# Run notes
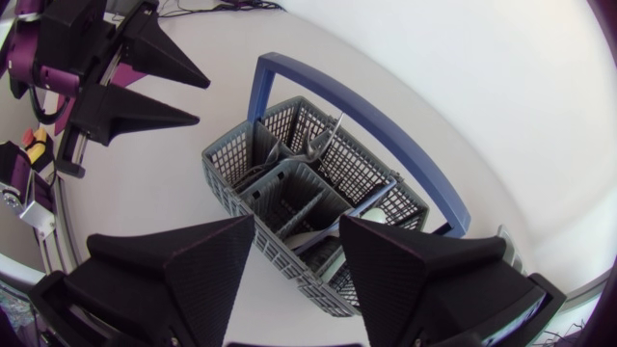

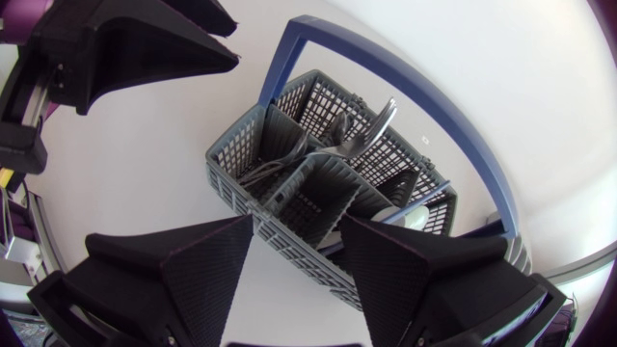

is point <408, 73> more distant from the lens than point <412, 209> No
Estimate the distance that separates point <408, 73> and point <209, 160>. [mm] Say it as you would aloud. One hundred forty-one millimetres
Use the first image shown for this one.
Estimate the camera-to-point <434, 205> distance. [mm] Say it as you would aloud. Three hundred seventy-two millimetres
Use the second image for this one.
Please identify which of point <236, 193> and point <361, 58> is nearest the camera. Point <361, 58>
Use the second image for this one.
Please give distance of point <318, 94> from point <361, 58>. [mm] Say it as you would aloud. One hundred thirty-seven millimetres
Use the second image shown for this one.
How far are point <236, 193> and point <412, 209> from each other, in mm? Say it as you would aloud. One hundred thirty-six millimetres
